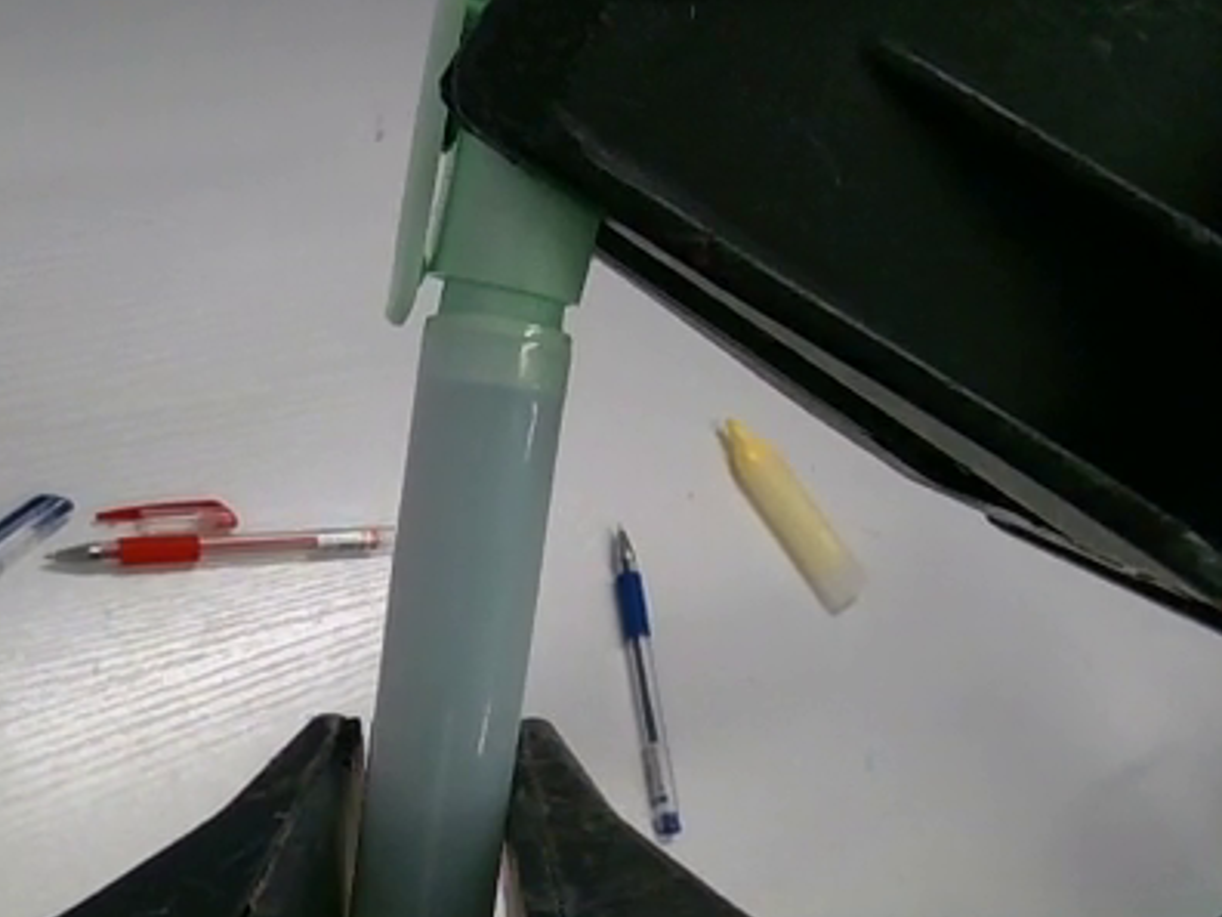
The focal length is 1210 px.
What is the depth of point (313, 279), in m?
0.52
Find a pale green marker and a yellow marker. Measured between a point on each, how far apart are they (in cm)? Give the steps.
Pale green marker: at (507, 245), depth ≈ 10.9 cm
Yellow marker: at (766, 480), depth ≈ 57.5 cm
Offset in the image plane ≈ 13.8 cm
Depth offset = 57.5 - 10.9 = 46.6 cm
Straight-line distance = √(offset in the image plane² + depth offset²) = √(13.8² + 46.6²) = 48.6 cm
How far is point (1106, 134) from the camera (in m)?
0.10
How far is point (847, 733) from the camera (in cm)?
54.3
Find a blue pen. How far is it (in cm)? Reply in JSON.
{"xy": [631, 594], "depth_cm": 51.6}
